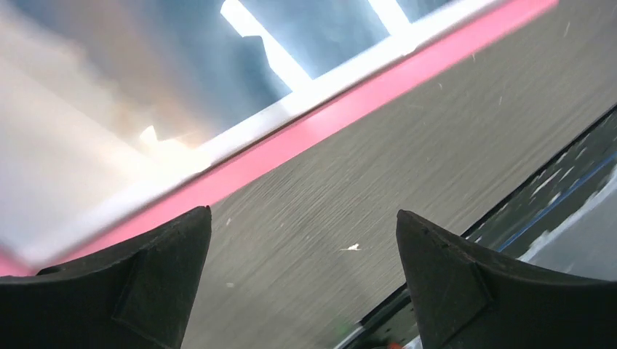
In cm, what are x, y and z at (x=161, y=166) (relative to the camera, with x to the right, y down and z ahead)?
(-10.1, -0.7, 21.5)

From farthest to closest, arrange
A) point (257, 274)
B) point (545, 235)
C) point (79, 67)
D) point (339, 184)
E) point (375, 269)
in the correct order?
1. point (545, 235)
2. point (375, 269)
3. point (257, 274)
4. point (339, 184)
5. point (79, 67)

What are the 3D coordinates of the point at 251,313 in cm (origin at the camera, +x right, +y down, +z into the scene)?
(-5.6, 13.5, 31.0)

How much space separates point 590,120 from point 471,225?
0.164 metres

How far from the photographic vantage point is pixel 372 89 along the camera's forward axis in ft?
0.725

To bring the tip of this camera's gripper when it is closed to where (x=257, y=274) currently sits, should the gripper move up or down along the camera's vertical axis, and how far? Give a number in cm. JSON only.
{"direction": "down", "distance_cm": 7.2}

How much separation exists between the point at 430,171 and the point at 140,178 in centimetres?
24.3

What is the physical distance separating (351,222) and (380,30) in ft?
0.538

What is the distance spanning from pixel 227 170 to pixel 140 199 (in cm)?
6.6

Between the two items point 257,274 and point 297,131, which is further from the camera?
point 257,274

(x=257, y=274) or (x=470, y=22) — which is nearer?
(x=470, y=22)

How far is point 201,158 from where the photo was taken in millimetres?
220

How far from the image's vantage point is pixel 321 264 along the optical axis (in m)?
0.307

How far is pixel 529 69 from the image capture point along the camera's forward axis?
0.274 m

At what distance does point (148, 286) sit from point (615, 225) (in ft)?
1.969

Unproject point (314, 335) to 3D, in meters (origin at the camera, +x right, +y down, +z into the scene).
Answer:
(0.007, 0.182, 0.359)

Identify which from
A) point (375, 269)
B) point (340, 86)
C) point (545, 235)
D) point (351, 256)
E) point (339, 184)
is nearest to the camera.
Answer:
point (340, 86)

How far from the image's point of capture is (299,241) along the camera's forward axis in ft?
0.938

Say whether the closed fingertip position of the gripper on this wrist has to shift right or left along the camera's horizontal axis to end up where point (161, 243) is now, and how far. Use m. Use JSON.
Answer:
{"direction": "left", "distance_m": 0.044}

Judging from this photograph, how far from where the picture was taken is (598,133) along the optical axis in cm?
34.4

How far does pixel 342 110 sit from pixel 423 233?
128mm

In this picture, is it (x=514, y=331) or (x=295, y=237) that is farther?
(x=295, y=237)

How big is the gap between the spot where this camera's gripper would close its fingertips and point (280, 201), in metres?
0.111

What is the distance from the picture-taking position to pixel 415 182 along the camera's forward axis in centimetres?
29.5

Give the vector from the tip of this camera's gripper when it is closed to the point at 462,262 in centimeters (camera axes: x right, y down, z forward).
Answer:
(4.4, 0.6, -6.4)

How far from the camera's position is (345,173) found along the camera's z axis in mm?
266

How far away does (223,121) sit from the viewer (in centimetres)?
21.4
